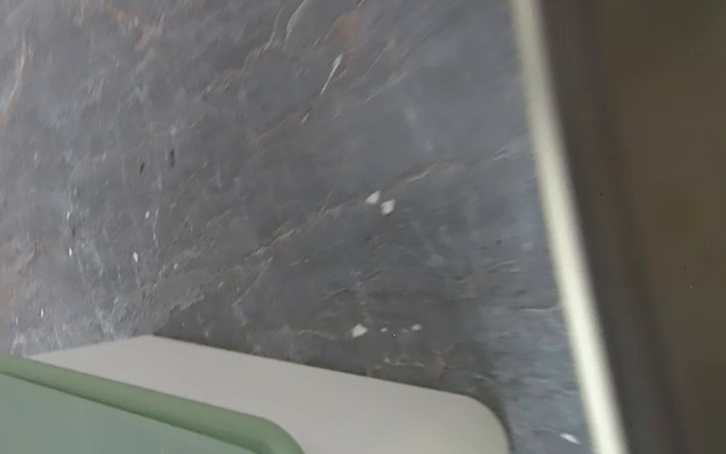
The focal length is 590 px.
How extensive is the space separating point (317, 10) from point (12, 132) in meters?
0.294

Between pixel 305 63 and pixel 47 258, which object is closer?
pixel 305 63

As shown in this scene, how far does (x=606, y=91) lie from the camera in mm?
155

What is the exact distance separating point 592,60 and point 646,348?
0.062m

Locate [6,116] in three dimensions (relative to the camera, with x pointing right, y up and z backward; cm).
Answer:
(-29.0, 8.3, -41.9)

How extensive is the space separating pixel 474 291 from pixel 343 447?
0.088 m

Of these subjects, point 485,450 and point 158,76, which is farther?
point 158,76

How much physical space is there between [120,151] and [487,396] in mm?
242

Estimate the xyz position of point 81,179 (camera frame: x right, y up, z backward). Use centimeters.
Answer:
(-19.2, 2.9, -36.6)

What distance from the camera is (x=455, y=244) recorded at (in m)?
0.246

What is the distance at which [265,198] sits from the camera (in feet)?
0.948

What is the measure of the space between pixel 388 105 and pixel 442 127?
2.5 centimetres

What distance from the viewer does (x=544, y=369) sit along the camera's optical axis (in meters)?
0.233

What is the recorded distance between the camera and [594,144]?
15.6 cm

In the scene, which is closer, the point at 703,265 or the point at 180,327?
the point at 703,265

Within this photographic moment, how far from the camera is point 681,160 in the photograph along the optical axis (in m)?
0.150

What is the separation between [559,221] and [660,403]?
0.132 ft

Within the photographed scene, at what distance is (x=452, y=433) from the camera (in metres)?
0.209

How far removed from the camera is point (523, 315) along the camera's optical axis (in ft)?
0.773

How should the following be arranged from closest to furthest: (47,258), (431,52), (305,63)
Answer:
(431,52), (305,63), (47,258)

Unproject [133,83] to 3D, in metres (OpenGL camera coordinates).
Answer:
(-0.142, 0.083, -0.337)

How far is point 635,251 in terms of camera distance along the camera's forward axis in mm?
154

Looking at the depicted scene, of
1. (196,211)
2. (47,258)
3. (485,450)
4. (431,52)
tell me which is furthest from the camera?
(47,258)
